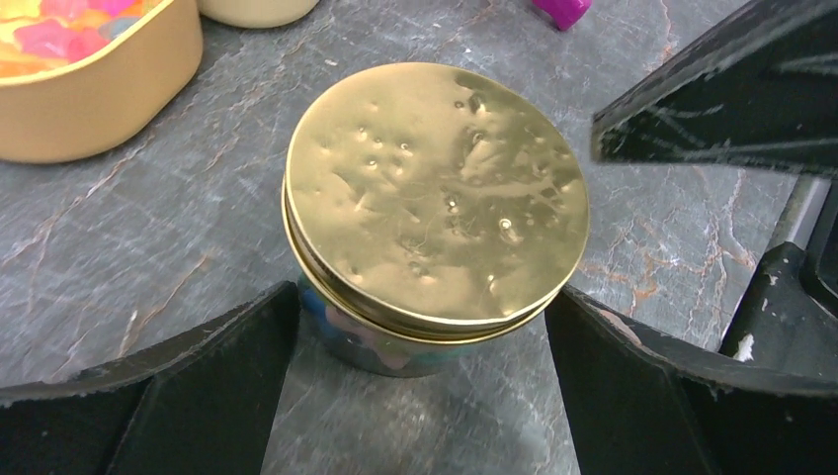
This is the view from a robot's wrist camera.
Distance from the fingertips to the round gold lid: 5 cm.
